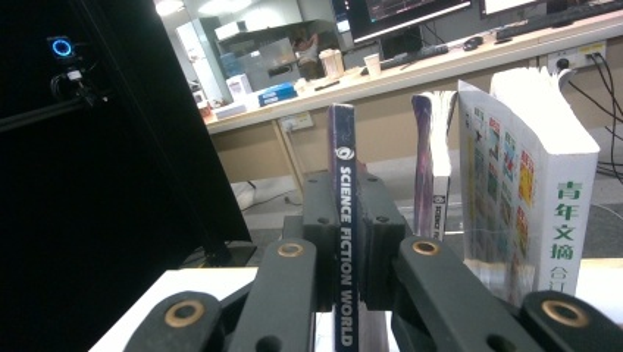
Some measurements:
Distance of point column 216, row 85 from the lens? About 476.2 centimetres from the camera.
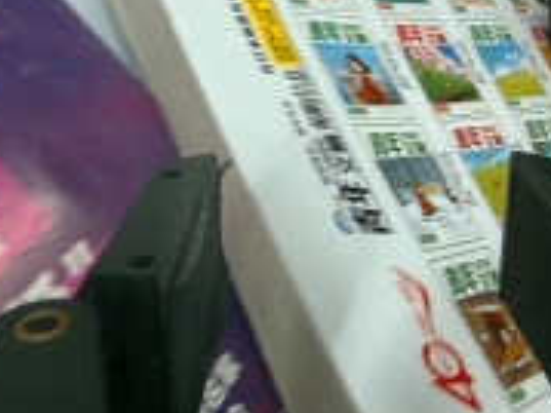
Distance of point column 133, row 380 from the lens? About 7.5 centimetres from the camera.
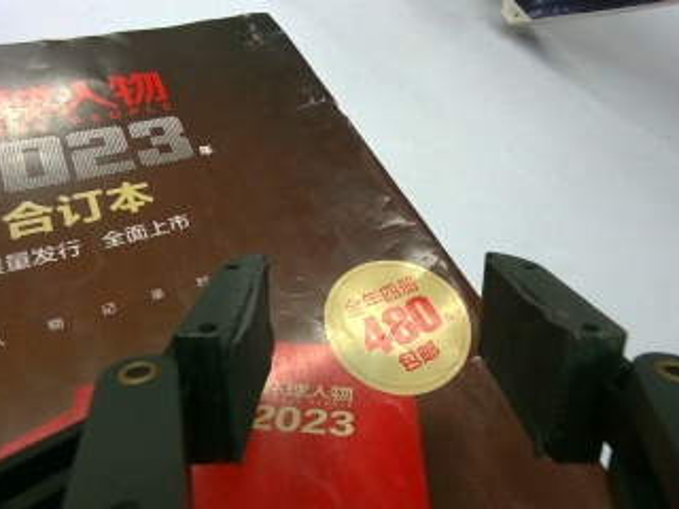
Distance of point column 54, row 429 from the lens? About 10.5 centimetres from the camera.
